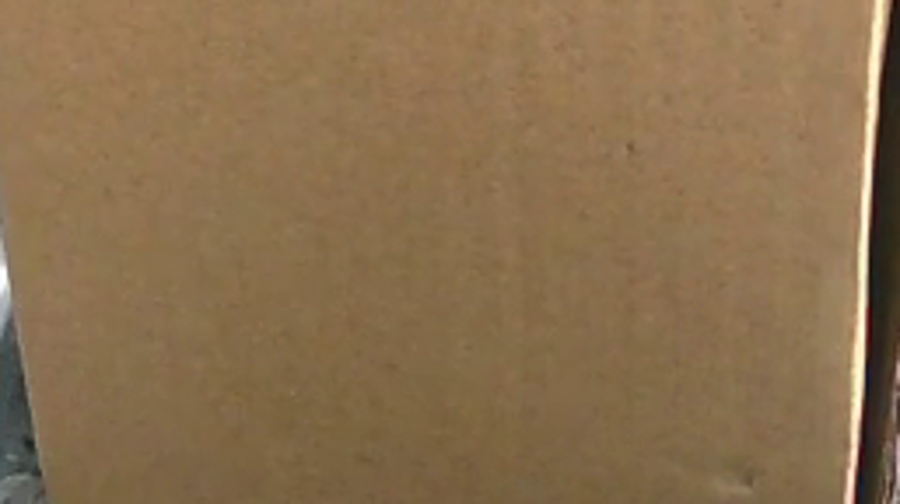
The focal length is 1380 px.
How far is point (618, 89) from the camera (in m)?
0.111
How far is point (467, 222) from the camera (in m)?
0.117
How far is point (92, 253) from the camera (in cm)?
12.3
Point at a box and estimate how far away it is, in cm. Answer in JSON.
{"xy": [467, 180], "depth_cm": 11.5}
